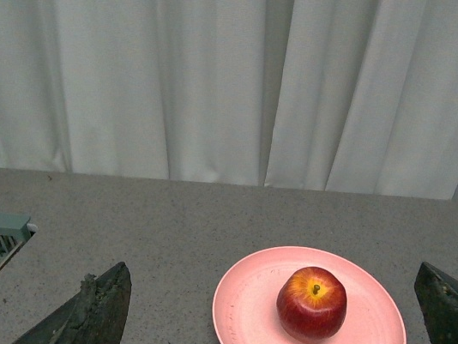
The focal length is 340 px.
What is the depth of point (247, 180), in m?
0.73
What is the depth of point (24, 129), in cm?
69.5
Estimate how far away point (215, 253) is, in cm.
53.6
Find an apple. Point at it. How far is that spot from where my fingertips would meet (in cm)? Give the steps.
Where the fingertips would meet: pixel (272, 273), depth ≈ 10.2 cm
Apple: pixel (311, 300), depth ≈ 37.0 cm
Forward = object depth − fingertip depth = 37.0 − 10.2 = 26.8 cm
Right of the fingertips ≈ 7.0 cm
Down from the fingertips ≈ 7.8 cm
Straight-line distance = √(forward² + right² + down²) = √(26.8² + 7.0² + 7.8²) = 28.8 cm
